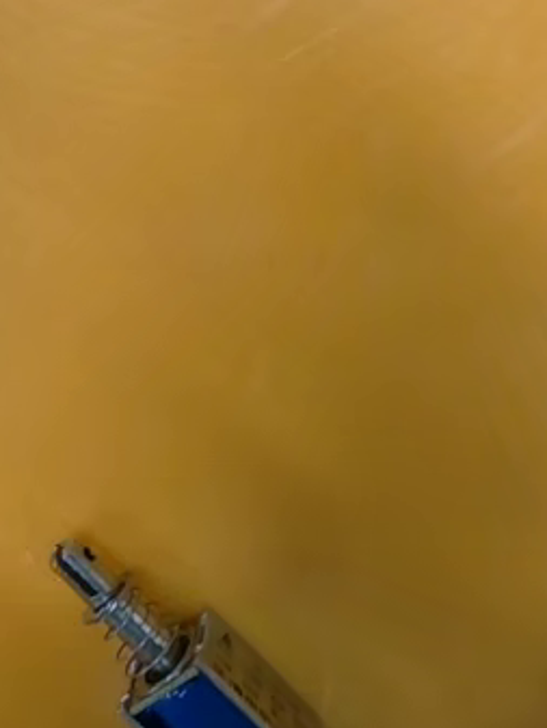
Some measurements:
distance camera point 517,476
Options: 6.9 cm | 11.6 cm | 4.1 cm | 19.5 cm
11.6 cm

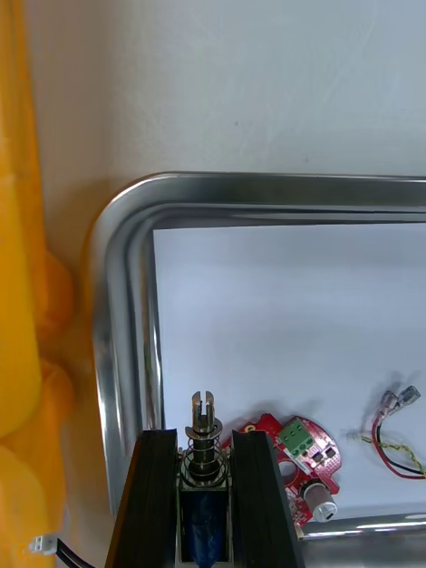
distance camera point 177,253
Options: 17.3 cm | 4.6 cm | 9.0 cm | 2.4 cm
17.3 cm

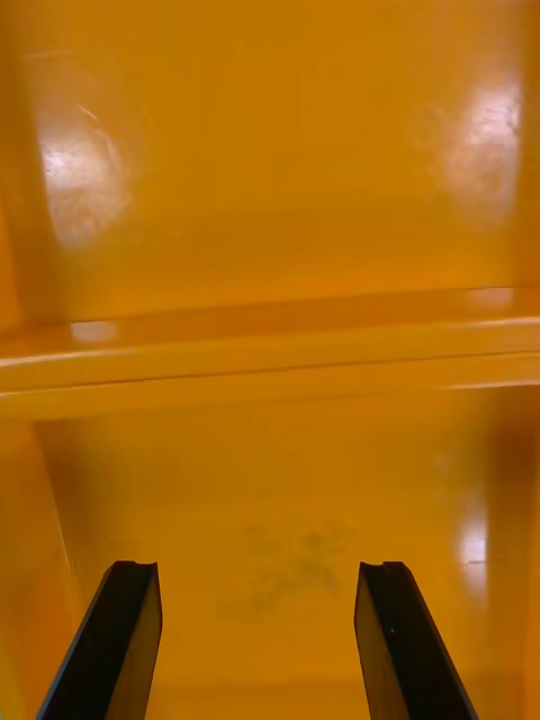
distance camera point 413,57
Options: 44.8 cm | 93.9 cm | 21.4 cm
21.4 cm

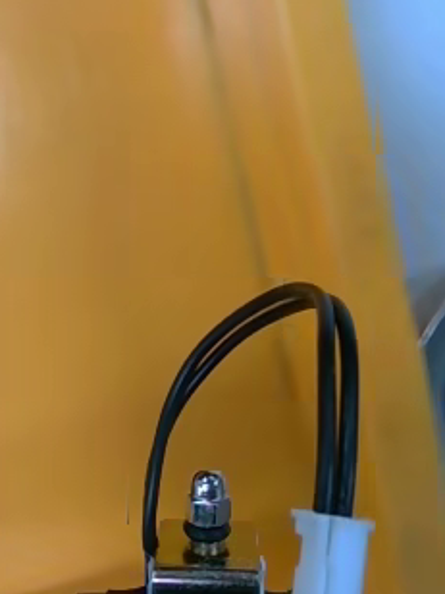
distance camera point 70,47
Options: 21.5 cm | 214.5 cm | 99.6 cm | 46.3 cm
21.5 cm

